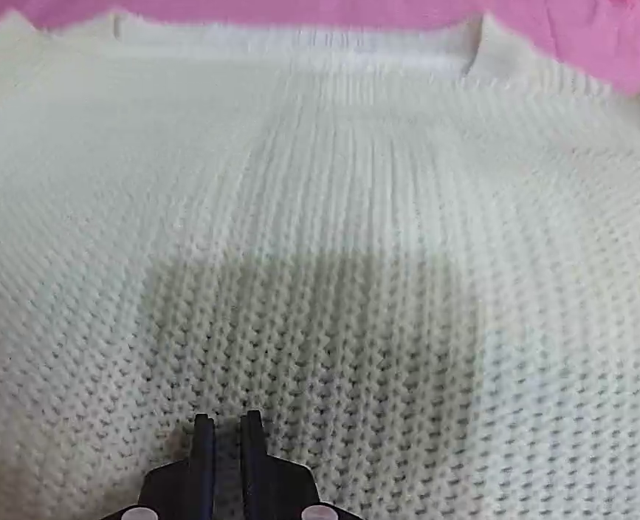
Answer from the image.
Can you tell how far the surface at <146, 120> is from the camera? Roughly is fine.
17 cm

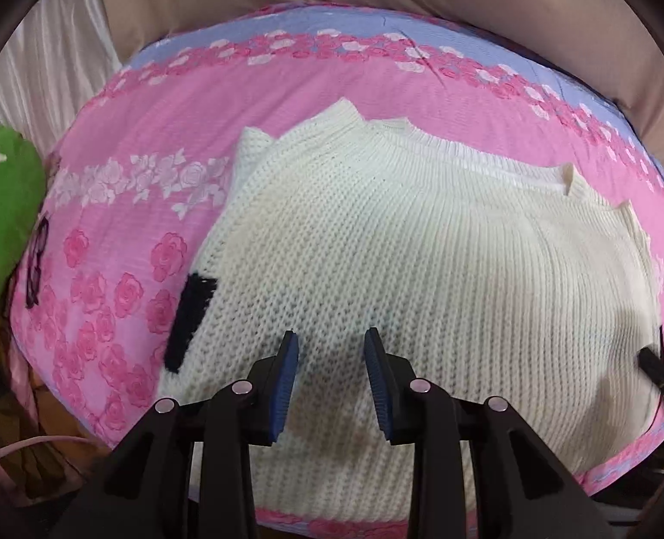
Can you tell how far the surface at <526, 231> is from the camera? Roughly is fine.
14 cm

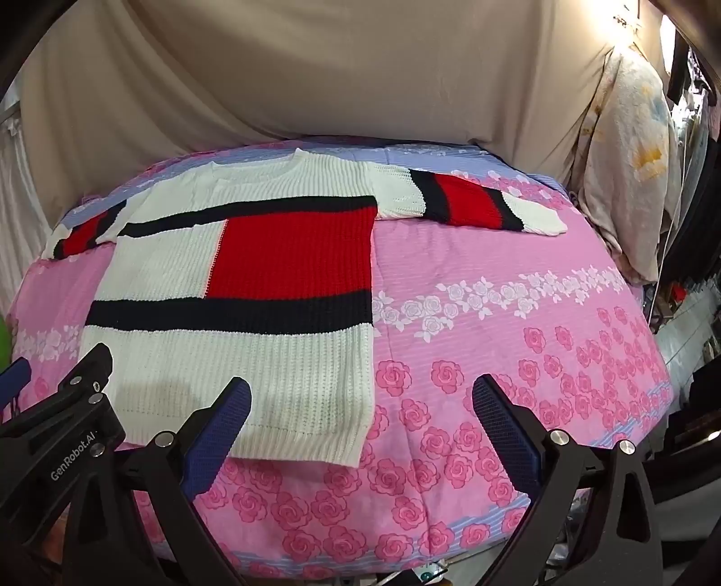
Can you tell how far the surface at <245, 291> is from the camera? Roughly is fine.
31 cm

